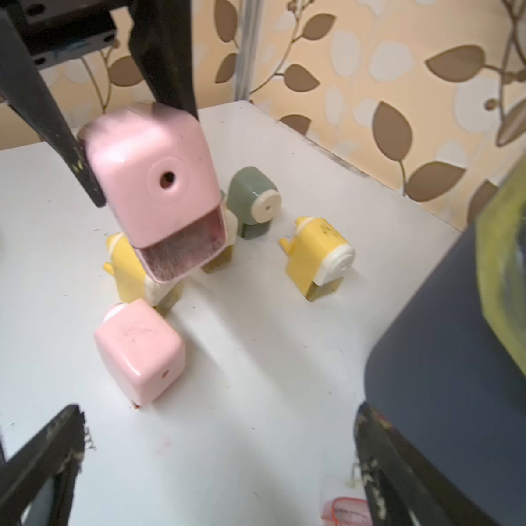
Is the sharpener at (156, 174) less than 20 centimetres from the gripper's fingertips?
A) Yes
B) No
A
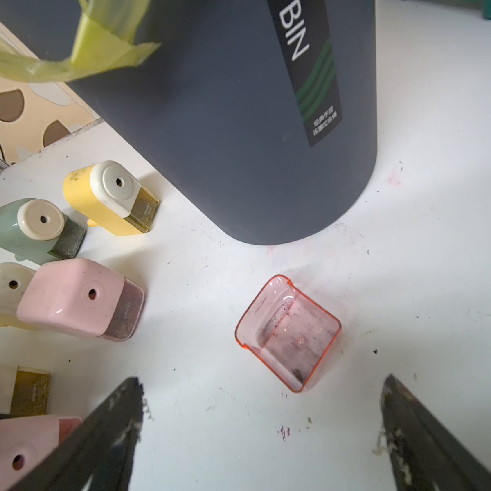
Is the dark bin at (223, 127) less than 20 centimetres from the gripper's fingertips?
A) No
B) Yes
B
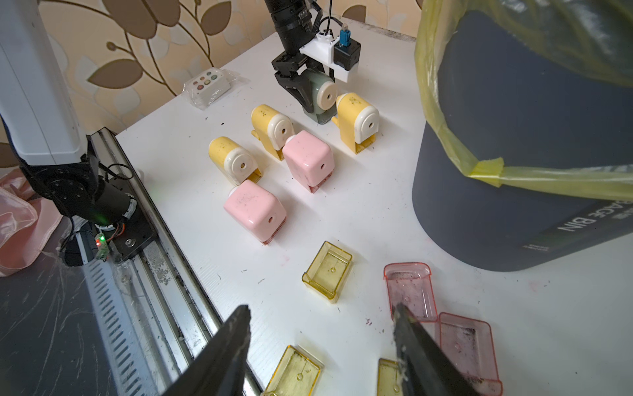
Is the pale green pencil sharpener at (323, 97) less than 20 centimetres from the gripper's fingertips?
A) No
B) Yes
A
